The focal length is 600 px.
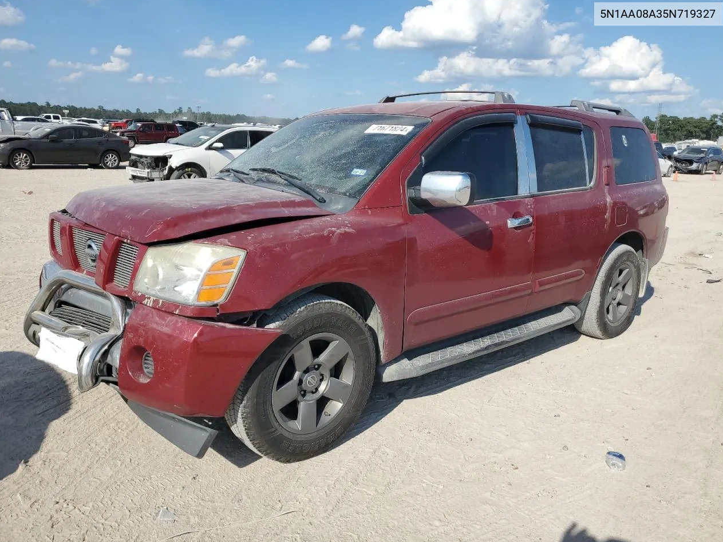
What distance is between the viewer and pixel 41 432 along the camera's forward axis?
3.31 m

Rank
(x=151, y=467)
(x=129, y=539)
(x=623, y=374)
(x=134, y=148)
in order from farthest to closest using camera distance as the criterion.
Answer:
(x=134, y=148)
(x=623, y=374)
(x=151, y=467)
(x=129, y=539)

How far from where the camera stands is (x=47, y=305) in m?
3.30

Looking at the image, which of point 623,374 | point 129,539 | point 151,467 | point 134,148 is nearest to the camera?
point 129,539

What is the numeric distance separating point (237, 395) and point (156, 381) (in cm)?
37

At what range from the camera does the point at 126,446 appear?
3.24 meters

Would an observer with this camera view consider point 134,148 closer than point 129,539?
No

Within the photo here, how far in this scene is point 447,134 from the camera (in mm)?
3697

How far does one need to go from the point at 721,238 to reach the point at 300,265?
1013 cm

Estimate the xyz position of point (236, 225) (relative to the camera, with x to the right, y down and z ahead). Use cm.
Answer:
(-60, -22, 288)

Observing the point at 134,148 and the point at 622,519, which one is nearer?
the point at 622,519

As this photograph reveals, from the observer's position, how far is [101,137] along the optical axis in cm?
2052

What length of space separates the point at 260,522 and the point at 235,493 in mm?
269

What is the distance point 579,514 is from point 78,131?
20752 mm

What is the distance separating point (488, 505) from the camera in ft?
9.51

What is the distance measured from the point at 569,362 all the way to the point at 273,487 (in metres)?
2.74

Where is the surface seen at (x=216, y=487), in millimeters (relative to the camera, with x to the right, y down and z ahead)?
(-710, 1059, 2947)

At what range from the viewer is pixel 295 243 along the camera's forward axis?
288 centimetres

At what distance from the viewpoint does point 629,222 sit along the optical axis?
506cm

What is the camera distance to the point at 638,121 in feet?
18.1

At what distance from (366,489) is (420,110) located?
234 centimetres

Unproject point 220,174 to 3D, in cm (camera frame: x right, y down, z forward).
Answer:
(-97, -67, 416)

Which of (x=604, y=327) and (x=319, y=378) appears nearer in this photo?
(x=319, y=378)
